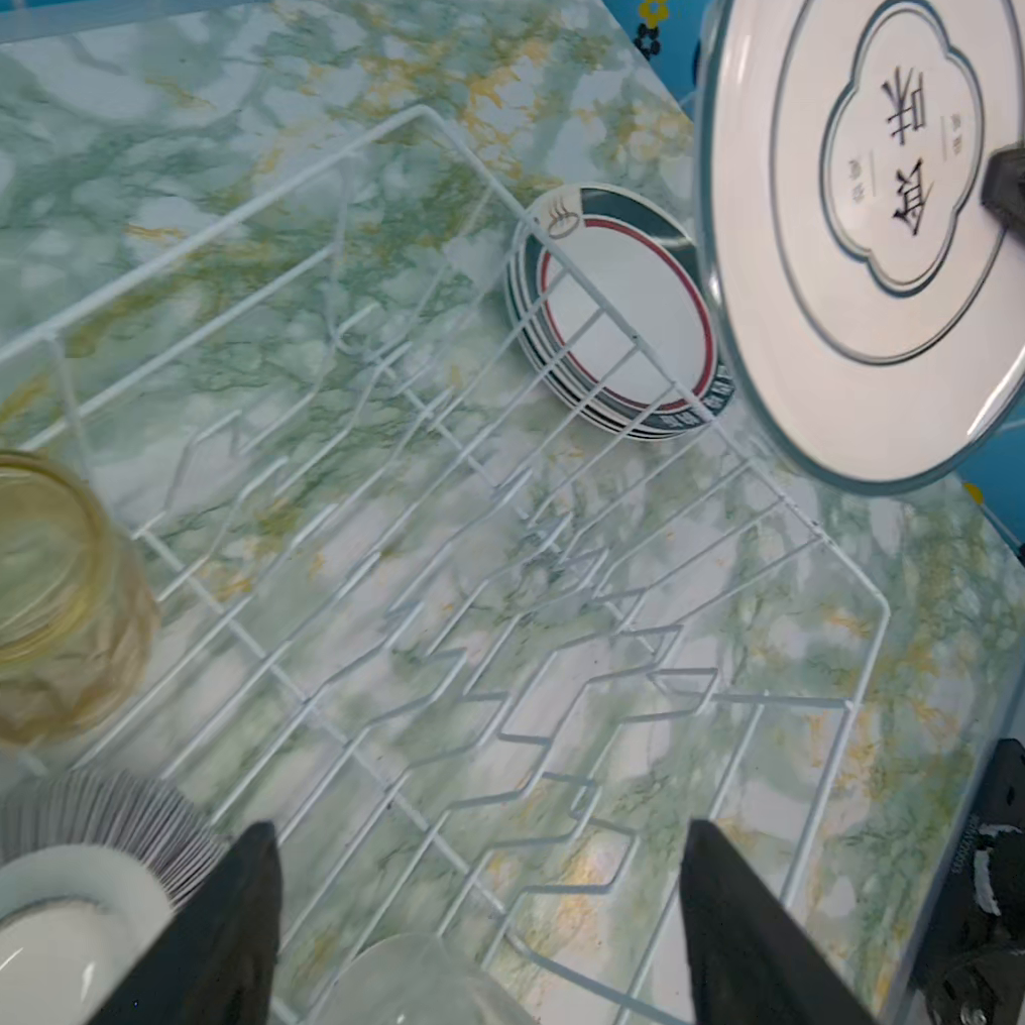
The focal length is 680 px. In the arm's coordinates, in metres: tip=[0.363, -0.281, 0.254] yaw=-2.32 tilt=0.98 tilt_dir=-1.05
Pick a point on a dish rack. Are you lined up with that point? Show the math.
Dish rack: pixel (459, 589)
Where the gripper would land if lowered straight down: (243, 833)
Gap right in the picture ≈ 0.099 m
Gap up in the picture ≈ 0.111 m
Picture right, in the arm's axes = (cos(yaw), sin(yaw)) = (cos(-2.32), sin(-2.32)) = (-0.681, -0.732)
Picture up, in the arm's axes = (-sin(yaw), cos(yaw)) = (0.732, -0.681)
Move = gap right × picture right + gap up × picture up = 0.099 × (-0.681, -0.732) + 0.111 × (0.732, -0.681) = (0.014, -0.148) m
New position = tip + move = (0.363, -0.281) + (0.014, -0.148) = (0.377, -0.429) m
Length of the move = √(0.014² + (-0.148)²) = 0.149 m
Lined up (within 0.02 m)? 0.149 ≥ 0.02, so no
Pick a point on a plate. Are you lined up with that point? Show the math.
Plate: pixel (903, 38)
Where the gripper would land if lowered straight down: (243, 833)
Gap right in the picture ≈ 0.118 m
Gap up in the picture ≈ 0.189 m
Picture right, in the arm's axes = (cos(yaw), sin(yaw)) = (cos(-2.32), sin(-2.32)) = (-0.681, -0.732)
Picture up, in the arm's axes = (-sin(yaw), cos(yaw)) = (0.732, -0.681)
Move = gap right × picture right + gap up × picture up = 0.118 × (-0.681, -0.732) + 0.189 × (0.732, -0.681) = (0.058, -0.215) m
New position = tip + move = (0.363, -0.281) + (0.058, -0.215) = (0.421, -0.496) m
Length of the move = √(0.058² + (-0.215)²) = 0.223 m
Lined up (within 0.02 m)? 0.223 ≥ 0.02, so no
